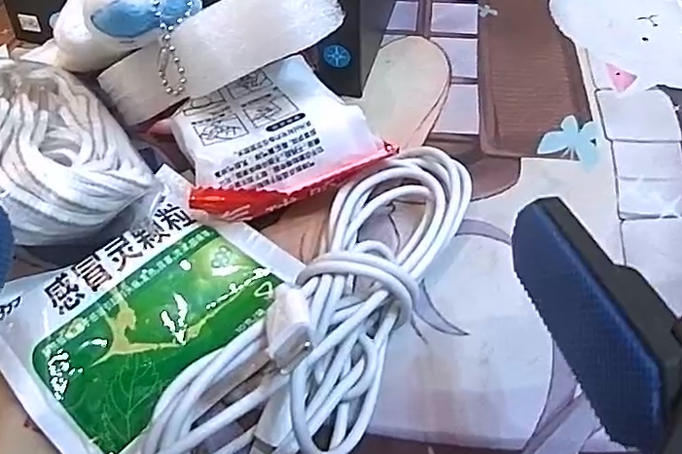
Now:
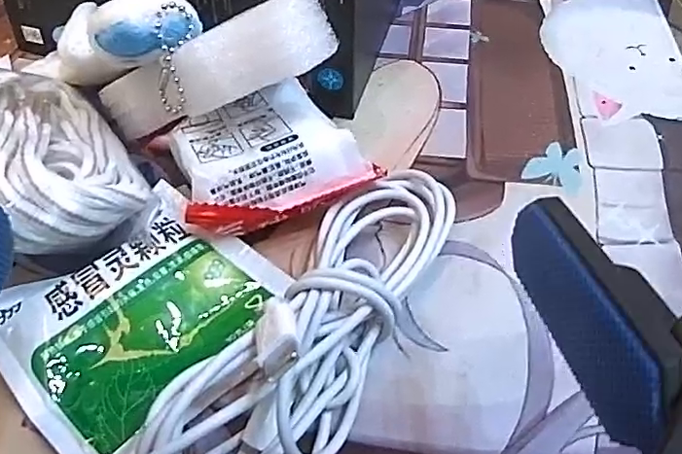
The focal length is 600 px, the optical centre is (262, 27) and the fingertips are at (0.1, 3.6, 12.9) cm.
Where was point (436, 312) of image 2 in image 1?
[455, 295]
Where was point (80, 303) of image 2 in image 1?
[82, 296]
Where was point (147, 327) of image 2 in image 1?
[152, 319]
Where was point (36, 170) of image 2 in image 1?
[32, 157]
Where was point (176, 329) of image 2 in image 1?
[183, 320]
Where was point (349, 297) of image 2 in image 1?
[364, 282]
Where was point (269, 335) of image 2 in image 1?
[281, 325]
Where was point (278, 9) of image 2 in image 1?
out of view
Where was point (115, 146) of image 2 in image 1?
[115, 131]
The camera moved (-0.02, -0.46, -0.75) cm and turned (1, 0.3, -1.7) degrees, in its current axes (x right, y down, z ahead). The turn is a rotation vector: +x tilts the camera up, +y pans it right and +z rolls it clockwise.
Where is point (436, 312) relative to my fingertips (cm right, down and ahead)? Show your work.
In image 1: (455, 295)
Lens distortion: too large to triangulate
Estimated depth ≈ 15.5 cm
Right of the camera ≈ 5.1 cm
Down from the camera ≈ 8.3 cm
From the fingertips = (right, down, depth) - fingertips = (5.1, 8.3, 15.5) - (0.1, 3.6, 12.9) = (5.0, 4.7, 2.6) cm
Between the fingers? no
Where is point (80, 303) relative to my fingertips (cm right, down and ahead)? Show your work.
In image 1: (82, 296)
Lens distortion: too large to triangulate
Estimated depth ≈ 15.1 cm
Right of the camera ≈ -5.2 cm
Down from the camera ≈ 7.8 cm
From the fingertips = (right, down, depth) - fingertips = (-5.2, 7.8, 15.1) - (0.1, 3.6, 12.9) = (-5.3, 4.2, 2.2) cm
Between the fingers? no
